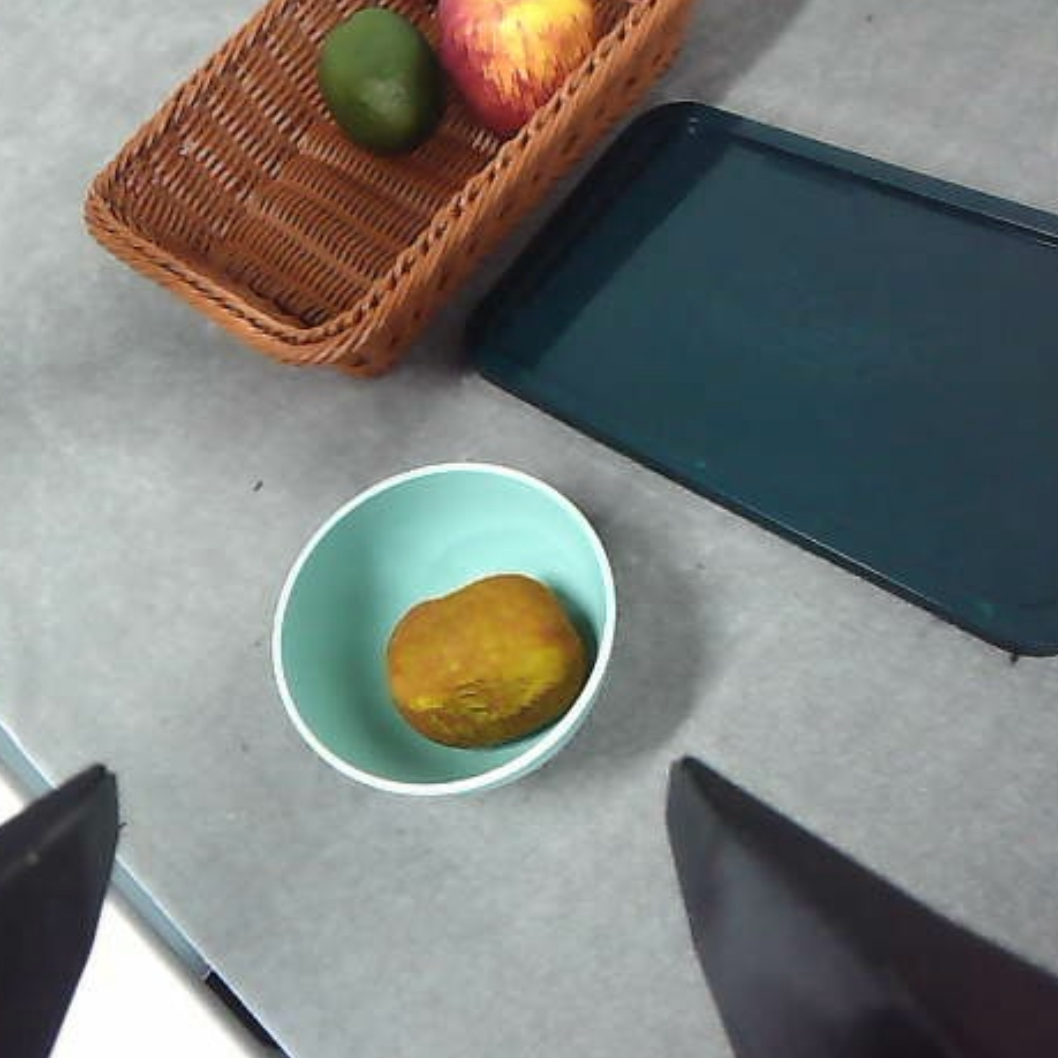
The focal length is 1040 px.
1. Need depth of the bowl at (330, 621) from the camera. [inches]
approx. 15.3 in
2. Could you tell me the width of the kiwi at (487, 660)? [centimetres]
approx. 6.8 cm
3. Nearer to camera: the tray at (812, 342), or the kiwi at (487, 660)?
the kiwi
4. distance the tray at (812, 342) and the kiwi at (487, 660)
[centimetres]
approx. 18.7 cm
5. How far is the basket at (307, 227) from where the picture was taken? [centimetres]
approx. 51.9 cm
